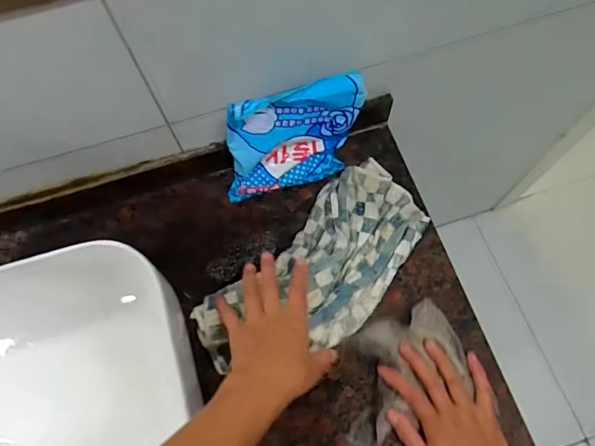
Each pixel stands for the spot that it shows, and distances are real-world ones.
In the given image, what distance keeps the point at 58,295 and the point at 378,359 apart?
38.0cm

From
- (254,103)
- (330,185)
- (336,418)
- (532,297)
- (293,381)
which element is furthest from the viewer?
(532,297)

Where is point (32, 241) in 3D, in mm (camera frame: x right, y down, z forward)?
(-373, 26, 592)

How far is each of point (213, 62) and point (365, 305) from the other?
0.419 metres

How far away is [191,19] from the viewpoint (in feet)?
1.958

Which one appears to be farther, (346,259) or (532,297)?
(532,297)

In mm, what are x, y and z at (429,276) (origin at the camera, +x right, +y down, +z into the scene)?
(168, 68, 551)

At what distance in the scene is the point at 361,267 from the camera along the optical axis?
1.783 feet

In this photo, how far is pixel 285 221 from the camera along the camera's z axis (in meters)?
0.584

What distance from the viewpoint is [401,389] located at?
1.580 feet

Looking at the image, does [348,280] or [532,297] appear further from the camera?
[532,297]

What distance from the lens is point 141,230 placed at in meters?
0.599

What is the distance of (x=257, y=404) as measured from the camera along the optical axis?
338mm

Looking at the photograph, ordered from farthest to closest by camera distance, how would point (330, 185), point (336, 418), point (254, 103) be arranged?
1. point (330, 185)
2. point (336, 418)
3. point (254, 103)

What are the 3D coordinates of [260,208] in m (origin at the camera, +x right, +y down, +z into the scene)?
(-0.052, -0.020, 0.592)

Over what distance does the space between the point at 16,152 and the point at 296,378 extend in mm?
433

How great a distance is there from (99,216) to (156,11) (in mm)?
285

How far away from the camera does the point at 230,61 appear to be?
0.660 m

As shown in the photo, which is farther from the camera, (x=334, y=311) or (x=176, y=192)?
(x=176, y=192)

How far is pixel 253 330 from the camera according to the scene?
411 mm

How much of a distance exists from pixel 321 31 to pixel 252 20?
11.9 centimetres

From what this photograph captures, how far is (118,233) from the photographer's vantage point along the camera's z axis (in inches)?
23.28

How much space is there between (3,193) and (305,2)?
51.9cm
